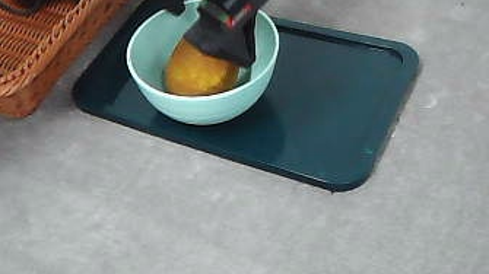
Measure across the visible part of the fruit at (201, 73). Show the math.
Physical size ≈ 3.5 cm
Edge pixels: (189, 95), (211, 55)
Apparent size = √((211 - 189)² + (95 - 55)²) = 46 px
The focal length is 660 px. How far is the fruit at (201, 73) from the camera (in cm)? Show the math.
Distance from the camera = focal length · physical size / apparent size = 660 · 3.5 / 46 = 50.2 cm
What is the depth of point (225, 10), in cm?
47.2
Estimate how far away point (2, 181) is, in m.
0.538
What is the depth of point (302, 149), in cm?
50.9
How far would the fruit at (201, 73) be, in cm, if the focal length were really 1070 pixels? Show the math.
Distance from the camera = focal length · physical size / apparent size = 1070 · 3.5 / 46 = 81.4 cm
